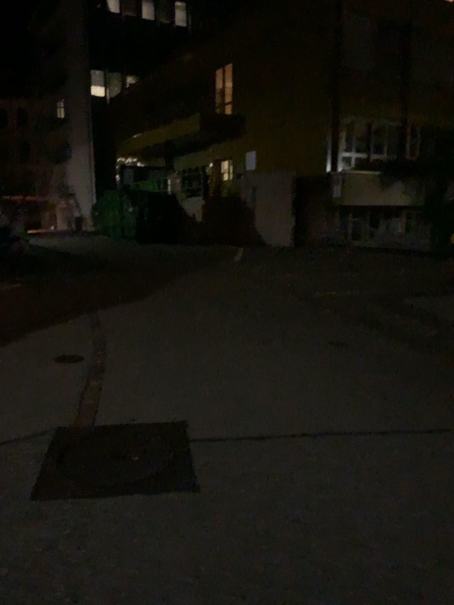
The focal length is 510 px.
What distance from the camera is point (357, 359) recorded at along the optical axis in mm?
4742

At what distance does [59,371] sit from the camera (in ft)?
14.1

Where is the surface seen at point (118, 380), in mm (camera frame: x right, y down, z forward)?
(-881, 692, 4137)

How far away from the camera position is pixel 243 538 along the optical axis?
225cm

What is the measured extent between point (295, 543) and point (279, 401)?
1.65m

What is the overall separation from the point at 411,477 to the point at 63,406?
237cm

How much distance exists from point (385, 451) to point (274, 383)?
1259 millimetres

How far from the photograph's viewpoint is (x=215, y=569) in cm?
204

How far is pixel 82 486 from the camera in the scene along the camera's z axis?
261 centimetres

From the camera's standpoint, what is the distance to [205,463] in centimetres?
290

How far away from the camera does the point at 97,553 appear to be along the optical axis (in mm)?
2131

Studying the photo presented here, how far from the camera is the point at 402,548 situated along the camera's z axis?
221 cm

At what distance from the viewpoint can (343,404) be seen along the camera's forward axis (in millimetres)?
3838

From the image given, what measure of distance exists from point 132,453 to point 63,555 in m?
0.89

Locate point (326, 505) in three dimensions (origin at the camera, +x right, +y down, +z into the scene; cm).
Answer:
(50, 104, 251)

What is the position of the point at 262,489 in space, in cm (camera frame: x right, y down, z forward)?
(19, 101, 265)
